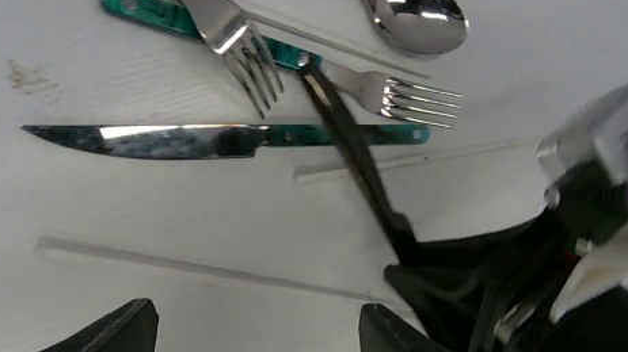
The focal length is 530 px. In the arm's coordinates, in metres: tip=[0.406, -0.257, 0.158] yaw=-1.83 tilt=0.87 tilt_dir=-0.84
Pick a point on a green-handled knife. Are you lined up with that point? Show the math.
Green-handled knife: pixel (189, 141)
Where the gripper would land if lowered vertically: (119, 243)
Error right in the picture ≈ 0.036 m
Error up in the picture ≈ 0.049 m
Picture right, in the arm's axes = (cos(yaw), sin(yaw)) = (cos(-1.83), sin(-1.83)) = (-0.256, -0.967)
Picture up, in the arm's axes = (-sin(yaw), cos(yaw)) = (0.967, -0.256)
Move = error right * picture right + error up * picture up = 0.036 * (-0.256, -0.967) + 0.049 * (0.967, -0.256) = (0.038, -0.047) m
Goal = tip + move = (0.406, -0.257) + (0.038, -0.047) = (0.444, -0.304) m
Distance to move = sqrt(0.038^2 + (-0.047)^2) = 0.060 m
Lined up (within 0.02 m)? 0.060 >= 0.02, so no
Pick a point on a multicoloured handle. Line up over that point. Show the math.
Multicoloured handle: pixel (130, 6)
Where the gripper would land if lowered vertically: (119, 243)
Error right in the picture ≈ 0.007 m
Error up in the picture ≈ 0.107 m
Picture right, in the arm's axes = (cos(yaw), sin(yaw)) = (cos(-1.83), sin(-1.83)) = (-0.256, -0.967)
Picture up, in the arm's axes = (-sin(yaw), cos(yaw)) = (0.967, -0.256)
Move = error right * picture right + error up * picture up = 0.007 * (-0.256, -0.967) + 0.107 * (0.967, -0.256) = (0.102, -0.034) m
Goal = tip + move = (0.406, -0.257) + (0.102, -0.034) = (0.508, -0.291) m
Distance to move = sqrt(0.102^2 + (-0.034)^2) = 0.108 m
Lined up before moving (within 0.02 m)? 0.108 >= 0.02, so no
